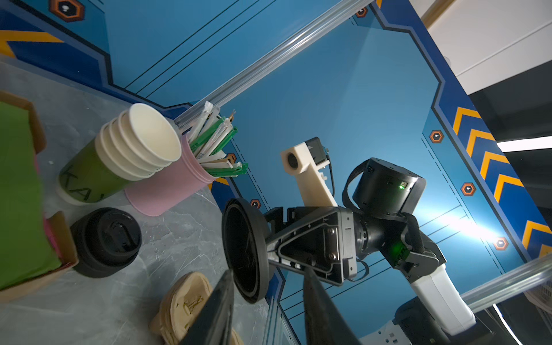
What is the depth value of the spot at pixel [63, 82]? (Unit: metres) 0.371 m.
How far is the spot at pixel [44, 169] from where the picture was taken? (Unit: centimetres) 27.4 cm.
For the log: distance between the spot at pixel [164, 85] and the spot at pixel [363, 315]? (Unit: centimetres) 97.6 cm.
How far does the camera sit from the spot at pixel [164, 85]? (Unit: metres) 0.576 m.
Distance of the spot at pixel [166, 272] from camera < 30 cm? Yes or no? No.
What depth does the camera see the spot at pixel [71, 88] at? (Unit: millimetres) 379 mm.
